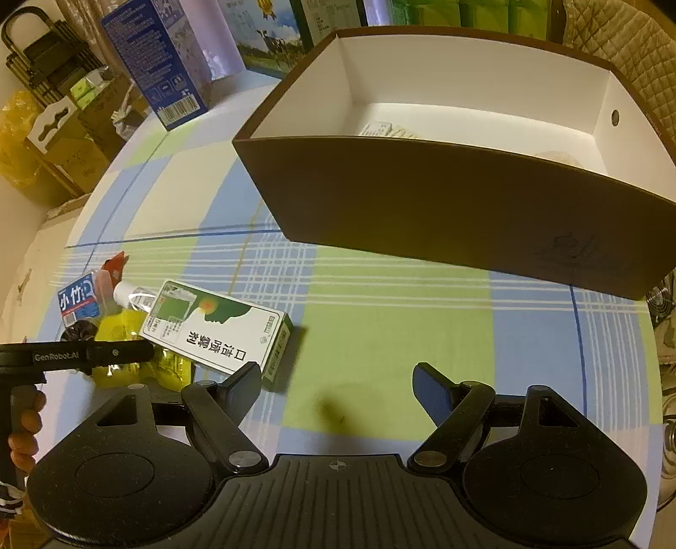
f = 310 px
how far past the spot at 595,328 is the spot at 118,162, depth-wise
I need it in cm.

29.9

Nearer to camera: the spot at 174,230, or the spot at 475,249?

spot at 475,249

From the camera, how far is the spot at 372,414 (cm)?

20.5

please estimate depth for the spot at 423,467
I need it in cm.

5.5

